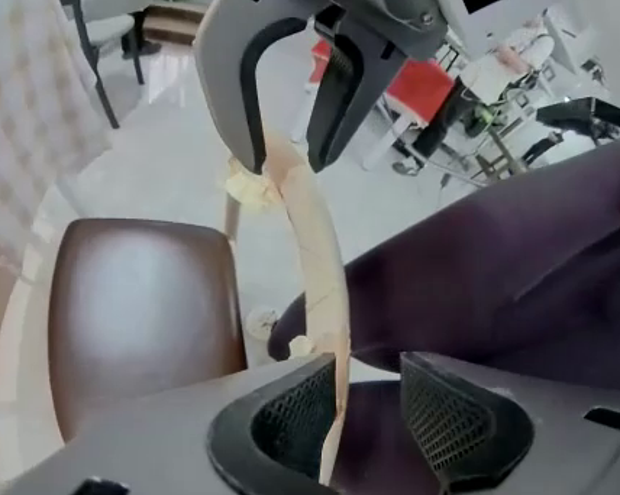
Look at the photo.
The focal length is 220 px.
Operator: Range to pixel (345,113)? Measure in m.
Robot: 0.134 metres
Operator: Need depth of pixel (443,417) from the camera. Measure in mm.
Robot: 56 millimetres
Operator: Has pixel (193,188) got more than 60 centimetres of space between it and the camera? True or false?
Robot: True
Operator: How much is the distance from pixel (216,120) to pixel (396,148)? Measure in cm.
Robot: 173.4 centimetres
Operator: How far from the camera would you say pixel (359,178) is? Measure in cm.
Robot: 126.0 centimetres
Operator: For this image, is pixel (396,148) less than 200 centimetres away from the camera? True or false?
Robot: True
